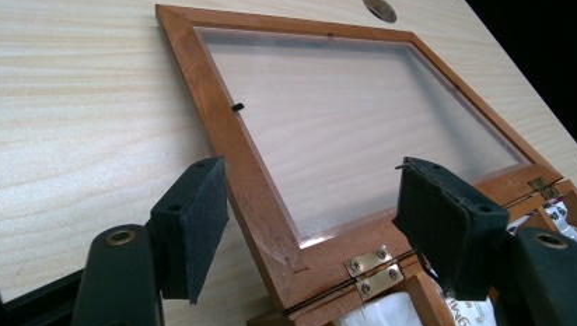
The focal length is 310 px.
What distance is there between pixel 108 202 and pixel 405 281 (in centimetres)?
14.0

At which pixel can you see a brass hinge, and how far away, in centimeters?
(373, 265), 12.5 centimeters

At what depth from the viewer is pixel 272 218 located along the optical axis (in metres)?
0.124

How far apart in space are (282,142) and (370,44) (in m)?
0.172

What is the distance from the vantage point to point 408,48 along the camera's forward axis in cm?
31.3

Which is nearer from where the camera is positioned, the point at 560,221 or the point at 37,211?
the point at 37,211

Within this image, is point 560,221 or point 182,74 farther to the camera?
point 560,221

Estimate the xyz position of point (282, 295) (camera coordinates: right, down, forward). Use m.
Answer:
(-0.002, 0.047, 0.106)

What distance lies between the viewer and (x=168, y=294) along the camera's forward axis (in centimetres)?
7.2

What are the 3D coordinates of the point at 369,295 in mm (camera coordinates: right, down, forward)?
(31, 51, 117)

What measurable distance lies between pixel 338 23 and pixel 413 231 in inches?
9.41

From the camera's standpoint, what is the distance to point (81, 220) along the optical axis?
132 millimetres

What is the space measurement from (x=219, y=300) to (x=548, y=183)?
0.783 feet

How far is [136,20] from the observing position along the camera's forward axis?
0.645ft

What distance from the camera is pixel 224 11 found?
21.8 centimetres

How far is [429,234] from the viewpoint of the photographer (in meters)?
0.084

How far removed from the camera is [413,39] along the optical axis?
31.3 centimetres
